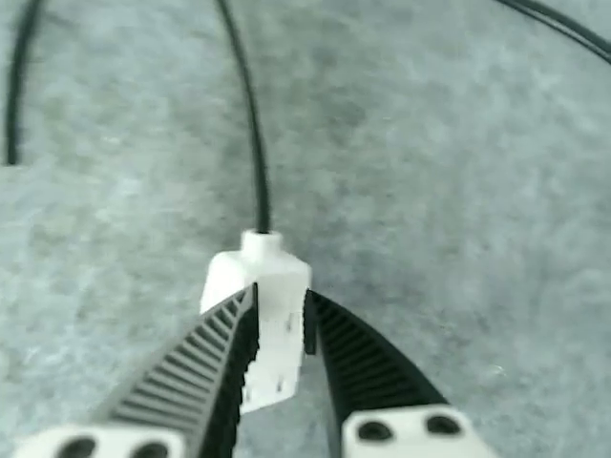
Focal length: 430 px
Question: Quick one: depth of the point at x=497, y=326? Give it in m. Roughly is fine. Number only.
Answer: 0.14

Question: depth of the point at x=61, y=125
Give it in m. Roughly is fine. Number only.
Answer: 0.13

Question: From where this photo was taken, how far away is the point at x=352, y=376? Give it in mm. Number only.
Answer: 90

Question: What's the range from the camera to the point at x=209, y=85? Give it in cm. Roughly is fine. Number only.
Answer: 13

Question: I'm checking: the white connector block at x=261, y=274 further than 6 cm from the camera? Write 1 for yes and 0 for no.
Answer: 1

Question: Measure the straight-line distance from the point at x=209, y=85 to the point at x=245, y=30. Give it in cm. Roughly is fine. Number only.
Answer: 2

